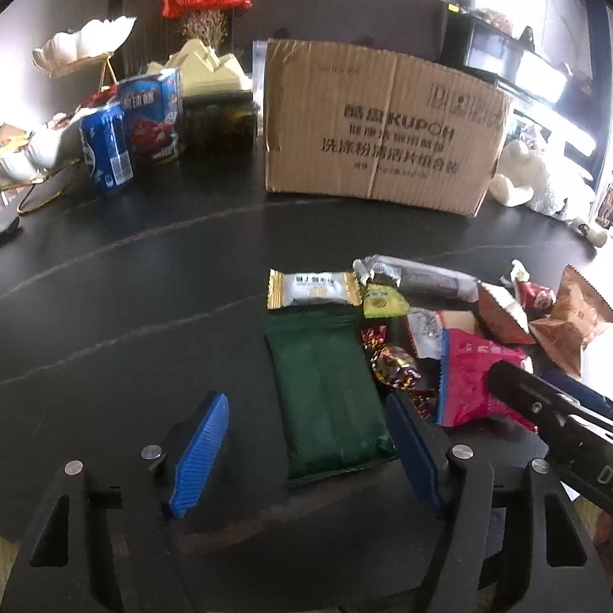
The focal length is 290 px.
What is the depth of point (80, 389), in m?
0.129
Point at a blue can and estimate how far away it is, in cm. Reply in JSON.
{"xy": [106, 146], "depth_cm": 22.4}
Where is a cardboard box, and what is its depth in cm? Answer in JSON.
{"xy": [382, 128], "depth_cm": 20.0}
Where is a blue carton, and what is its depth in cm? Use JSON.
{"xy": [155, 123], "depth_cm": 27.4}
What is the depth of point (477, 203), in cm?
25.3
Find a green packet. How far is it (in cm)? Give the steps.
Pixel: (325, 396)
Opposite edges: (279, 400), (371, 376)
Span in pixels = sqrt((371 - 279)^2 + (400 - 376)^2) = 95 px
Actual span: about 4.7 cm
Distance from the camera = focal length * actual span / span in pixels = 290 * 4.7 / 95 = 14.3 cm
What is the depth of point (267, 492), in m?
0.111
